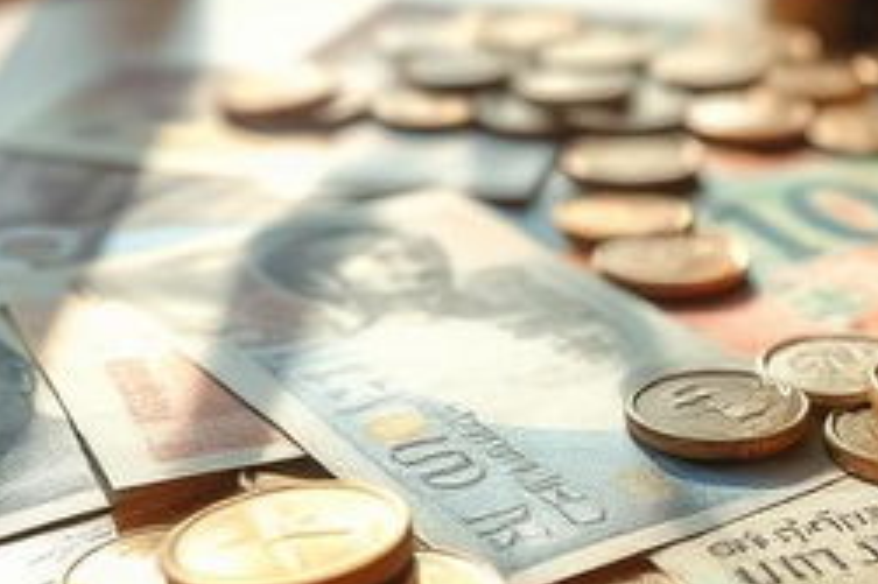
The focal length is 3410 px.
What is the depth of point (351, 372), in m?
0.408
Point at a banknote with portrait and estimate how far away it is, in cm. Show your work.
Position in the image: (449, 372)
Edges: (99, 260), (757, 505)
Size in the image = sqrt((757 - 99)^2 + (505 - 260)^2) = 702 px
True size: about 8.5 cm
Depth = focal length * true size / size in the image = 3410 * 8.5 / 702 = 41.3 cm
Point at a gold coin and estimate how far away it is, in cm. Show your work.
Position in the image: (288, 550)
Edges: (166, 575), (411, 526)
Size in the image = sqrt((411 - 166)^2 + (575 - 526)^2) = 250 px
True size: about 2.5 cm
Depth = focal length * true size / size in the image = 3410 * 2.5 / 250 = 34.1 cm
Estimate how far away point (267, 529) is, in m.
0.354
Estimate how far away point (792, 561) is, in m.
0.367
